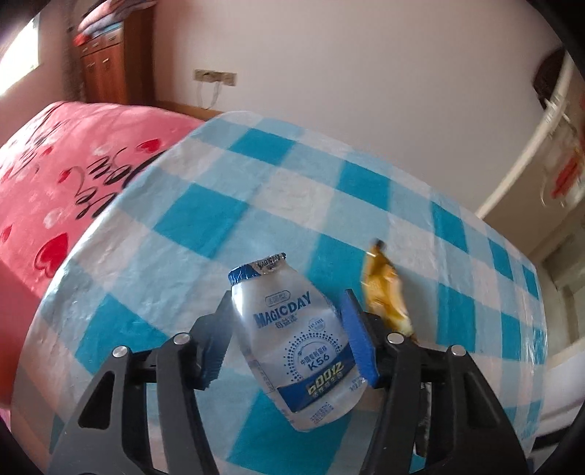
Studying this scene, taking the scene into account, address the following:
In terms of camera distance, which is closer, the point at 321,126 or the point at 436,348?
the point at 436,348

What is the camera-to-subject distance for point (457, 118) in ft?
2.55

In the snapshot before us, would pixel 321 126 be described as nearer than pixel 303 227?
No

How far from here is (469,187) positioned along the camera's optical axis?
3.293 ft

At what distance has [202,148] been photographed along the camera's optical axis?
0.665 ft

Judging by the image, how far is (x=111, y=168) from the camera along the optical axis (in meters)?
0.31

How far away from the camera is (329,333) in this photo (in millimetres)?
105

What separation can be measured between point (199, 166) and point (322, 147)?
136 mm

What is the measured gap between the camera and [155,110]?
43.6cm

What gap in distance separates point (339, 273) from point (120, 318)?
0.15 m

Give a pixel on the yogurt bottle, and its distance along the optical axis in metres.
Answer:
(296,347), 0.097 metres

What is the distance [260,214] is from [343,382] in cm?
12.7

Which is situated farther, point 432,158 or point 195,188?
point 432,158

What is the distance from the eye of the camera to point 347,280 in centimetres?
14.9

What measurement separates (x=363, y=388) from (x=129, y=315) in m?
0.14

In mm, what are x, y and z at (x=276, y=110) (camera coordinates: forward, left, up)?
(1202, 78, 774)

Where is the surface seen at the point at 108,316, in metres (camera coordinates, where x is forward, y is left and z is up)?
(0.101, 0.115, -0.049)

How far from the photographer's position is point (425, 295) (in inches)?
5.96
